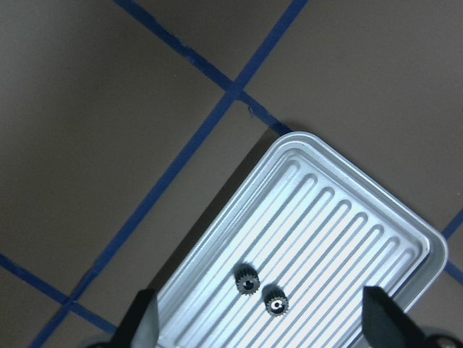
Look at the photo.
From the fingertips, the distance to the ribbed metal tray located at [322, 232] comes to 158mm.
